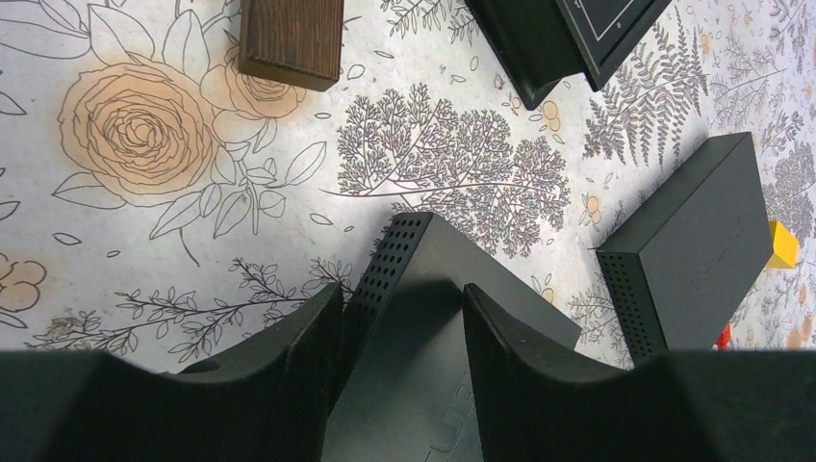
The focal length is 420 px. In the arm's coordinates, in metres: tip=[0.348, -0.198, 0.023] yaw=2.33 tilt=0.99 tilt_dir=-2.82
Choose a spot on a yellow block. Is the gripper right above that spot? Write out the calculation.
Yellow block: pixel (786, 244)
Where the gripper would land: (403, 287)
Gap right in the picture ≈ 0.348 m
Gap up in the picture ≈ 0.010 m
Picture right, in the arm's axes = (cos(yaw), sin(yaw)) = (cos(2.33), sin(2.33)) = (-0.688, 0.725)
Picture up, in the arm's axes = (-sin(yaw), cos(yaw)) = (-0.725, -0.688)
Move = gap right × picture right + gap up × picture up = 0.348 × (-0.688, 0.725) + 0.010 × (-0.725, -0.688) = (-0.247, 0.245) m
Goal = tip + move = (0.348, -0.198) + (-0.247, 0.245) = (0.101, 0.047) m
Distance to move = √((-0.247)² + 0.245²) = 0.348 m
Lined up (within 0.02 m)? 0.348 ≥ 0.02, so no
